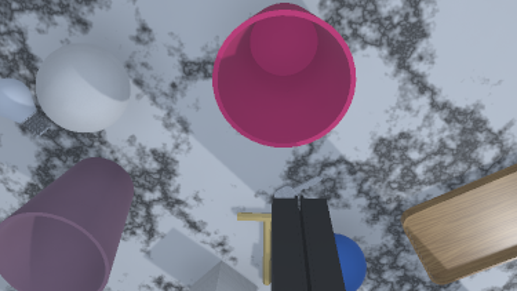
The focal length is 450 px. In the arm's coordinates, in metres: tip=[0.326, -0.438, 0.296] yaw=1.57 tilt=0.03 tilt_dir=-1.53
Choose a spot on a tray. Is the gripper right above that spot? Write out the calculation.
Tray: at (498, 218)
Where the gripper would land: (289, 37)
Gap right in the picture ~ 0.196 m
Gap up in the picture ~ -0.160 m
Picture right, in the arm's axes = (cos(yaw), sin(yaw)) = (cos(1.57), sin(1.57)) = (0.001, 1.000)
Picture up, in the arm's axes = (-sin(yaw), cos(yaw)) = (-1.000, 0.001)
Move = gap right * picture right + gap up * picture up = 0.196 * (0.001, 1.000) + (-0.160) * (-1.000, 0.001) = (0.160, 0.196) m
Goal = tip + move = (0.326, -0.438) + (0.160, 0.196) = (0.486, -0.242) m
Distance to move = sqrt(0.160**2 + 0.196**2) = 0.253 m
Lined up (within 0.02 m)? 0.253 >= 0.02, so no
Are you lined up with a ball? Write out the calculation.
Ball: at (83, 87)
Where the gripper would land: (289, 37)
Gap right in the picture ~ -0.141 m
Gap up in the picture ~ -0.023 m
Picture right, in the arm's axes = (cos(yaw), sin(yaw)) = (cos(1.57), sin(1.57)) = (0.001, 1.000)
Picture up, in the arm's axes = (-sin(yaw), cos(yaw)) = (-1.000, 0.001)
Move = gap right * picture right + gap up * picture up = -0.141 * (0.001, 1.000) + (-0.023) * (-1.000, 0.001) = (0.023, -0.141) m
Goal = tip + move = (0.326, -0.438) + (0.023, -0.141) = (0.349, -0.579) m
Distance to move = sqrt(0.023**2 + (-0.141)**2) = 0.143 m
Lined up (within 0.02 m)? 0.143 >= 0.02, so no
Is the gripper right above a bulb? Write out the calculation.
Bulb: at (15, 104)
Where the gripper would land: (289, 37)
Gap right in the picture ~ -0.214 m
Gap up in the picture ~ -0.051 m
Picture right, in the arm's axes = (cos(yaw), sin(yaw)) = (cos(1.57), sin(1.57)) = (0.001, 1.000)
Picture up, in the arm's axes = (-sin(yaw), cos(yaw)) = (-1.000, 0.001)
Move = gap right * picture right + gap up * picture up = -0.214 * (0.001, 1.000) + (-0.051) * (-1.000, 0.001) = (0.051, -0.214) m
Goal = tip + move = (0.326, -0.438) + (0.051, -0.214) = (0.377, -0.652) m
Distance to move = sqrt(0.051**2 + (-0.214)**2) = 0.220 m
Lined up (within 0.02 m)? 0.220 >= 0.02, so no
